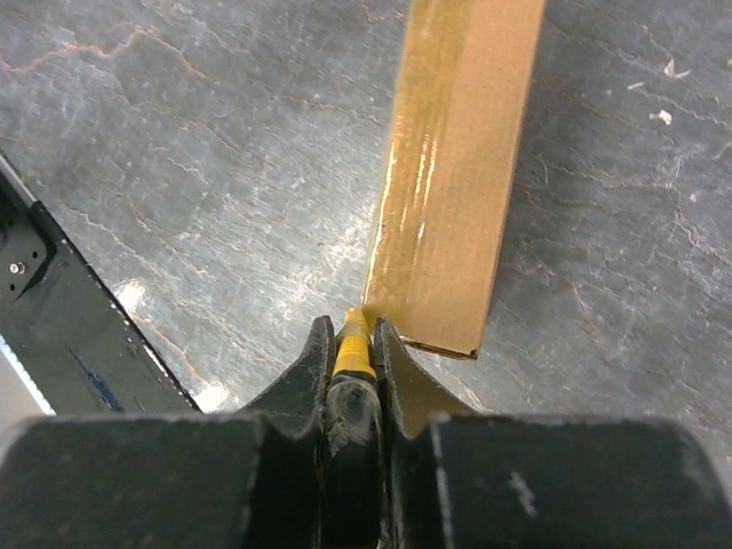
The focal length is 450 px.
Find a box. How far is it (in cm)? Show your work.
Location: (469, 48)
Edges: (388, 158), (510, 180)
Span in the image = √((510 − 388)² + (180 − 158)²) = 124 px
Actual span ≈ 5.2 cm
Depth = focal length × actual span ÷ span in the image = 450 × 5.2 ÷ 124 = 18.9 cm
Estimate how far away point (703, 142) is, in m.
0.233
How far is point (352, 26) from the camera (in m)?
0.292
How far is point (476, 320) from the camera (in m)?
0.185
